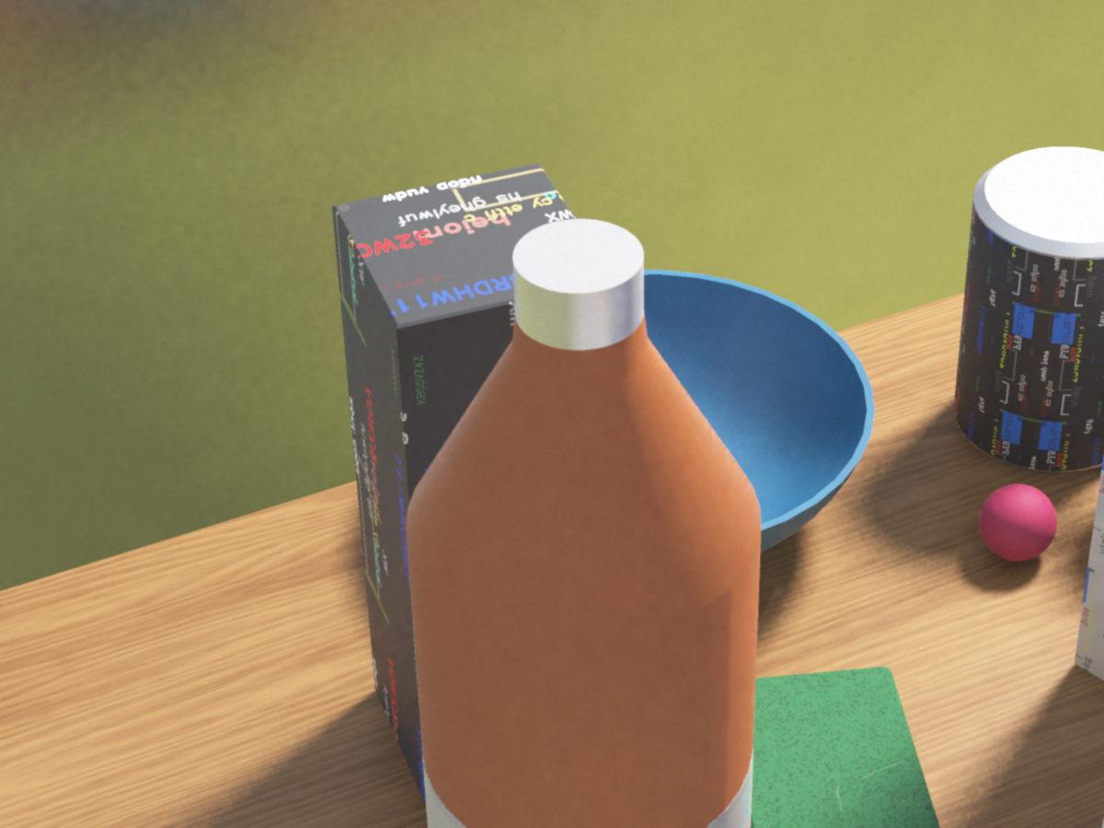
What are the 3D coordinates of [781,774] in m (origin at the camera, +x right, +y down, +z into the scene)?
(0.075, 0.117, 0.834)

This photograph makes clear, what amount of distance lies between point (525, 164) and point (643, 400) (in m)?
0.650

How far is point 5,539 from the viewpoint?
1.222 meters

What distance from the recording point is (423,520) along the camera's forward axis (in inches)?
24.51

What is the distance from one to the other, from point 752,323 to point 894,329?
0.290 feet

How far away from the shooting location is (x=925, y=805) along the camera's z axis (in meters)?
0.821

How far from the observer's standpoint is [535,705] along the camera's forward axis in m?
0.615

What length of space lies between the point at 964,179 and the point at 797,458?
1.374 ft

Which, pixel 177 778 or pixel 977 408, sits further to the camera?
pixel 977 408

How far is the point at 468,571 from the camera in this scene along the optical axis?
607 millimetres

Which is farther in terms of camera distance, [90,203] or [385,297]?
[90,203]

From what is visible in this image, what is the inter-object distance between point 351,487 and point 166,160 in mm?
215

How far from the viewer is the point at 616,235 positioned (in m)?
0.592

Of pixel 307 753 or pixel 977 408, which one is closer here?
pixel 307 753

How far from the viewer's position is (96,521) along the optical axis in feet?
4.069

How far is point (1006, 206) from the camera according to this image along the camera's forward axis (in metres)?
0.961

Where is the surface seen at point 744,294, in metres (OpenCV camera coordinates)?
(0.077, -0.048, 1.026)

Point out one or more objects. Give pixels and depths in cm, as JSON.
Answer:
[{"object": "bottle", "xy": [584, 572], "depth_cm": 59.7}]
